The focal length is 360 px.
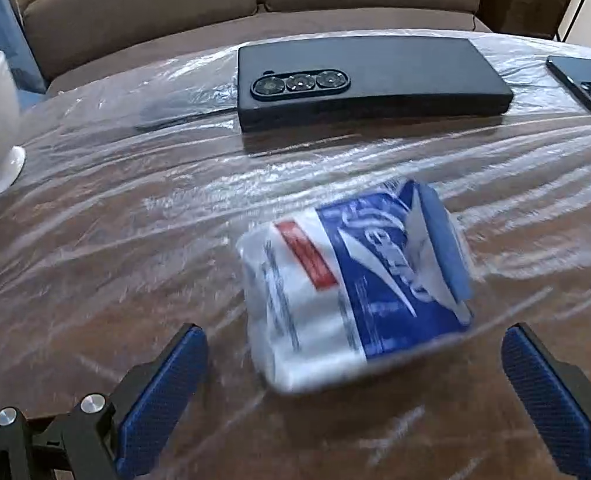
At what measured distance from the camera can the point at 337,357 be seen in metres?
0.10

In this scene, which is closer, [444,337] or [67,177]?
[444,337]

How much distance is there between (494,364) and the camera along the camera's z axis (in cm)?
11.2

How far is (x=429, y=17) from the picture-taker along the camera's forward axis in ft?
3.83

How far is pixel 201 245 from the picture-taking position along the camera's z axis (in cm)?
14.5

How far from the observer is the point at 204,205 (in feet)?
0.51

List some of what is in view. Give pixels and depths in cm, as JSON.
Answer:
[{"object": "black case", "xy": [368, 82], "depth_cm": 17.1}, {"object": "blue-and-white tissue pack", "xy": [356, 295], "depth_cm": 10.4}]

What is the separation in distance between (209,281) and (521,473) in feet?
0.46

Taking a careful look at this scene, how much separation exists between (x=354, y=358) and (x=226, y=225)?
0.258 ft

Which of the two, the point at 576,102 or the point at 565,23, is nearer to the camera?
the point at 576,102

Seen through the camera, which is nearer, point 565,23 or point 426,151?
point 426,151

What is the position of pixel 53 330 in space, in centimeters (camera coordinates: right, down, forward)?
(-10.8, 3.9, 12.8)

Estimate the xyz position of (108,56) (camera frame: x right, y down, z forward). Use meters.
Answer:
(-0.752, -0.685, 1.117)

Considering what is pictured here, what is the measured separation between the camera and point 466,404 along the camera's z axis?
0.11 metres

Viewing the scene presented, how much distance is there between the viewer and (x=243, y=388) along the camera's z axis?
4.56 inches

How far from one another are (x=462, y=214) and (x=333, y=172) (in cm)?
6.1

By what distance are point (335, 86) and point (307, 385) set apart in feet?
0.46

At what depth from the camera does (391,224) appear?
112mm
